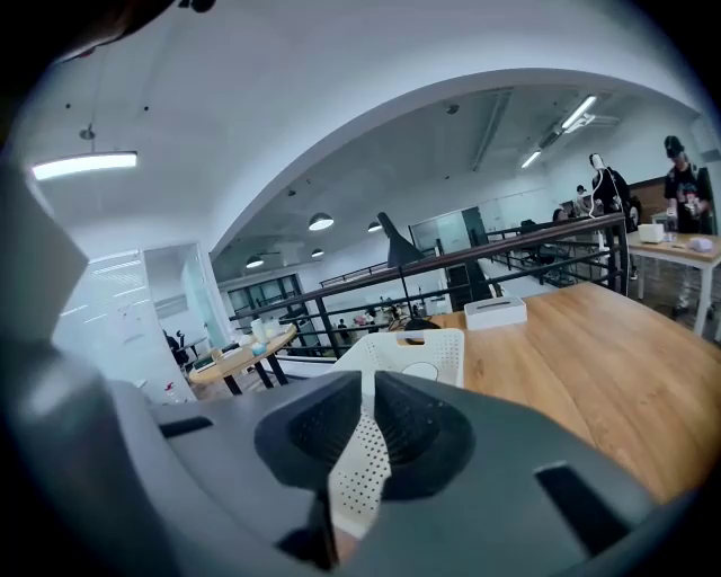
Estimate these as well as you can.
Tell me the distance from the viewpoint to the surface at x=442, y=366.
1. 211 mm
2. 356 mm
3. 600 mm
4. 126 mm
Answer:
2
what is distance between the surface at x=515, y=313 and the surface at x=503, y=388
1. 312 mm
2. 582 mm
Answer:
1
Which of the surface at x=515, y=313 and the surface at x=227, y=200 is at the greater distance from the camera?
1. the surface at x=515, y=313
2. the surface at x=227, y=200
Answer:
2
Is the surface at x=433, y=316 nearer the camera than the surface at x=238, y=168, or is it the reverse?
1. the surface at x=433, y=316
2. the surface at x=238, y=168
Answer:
1
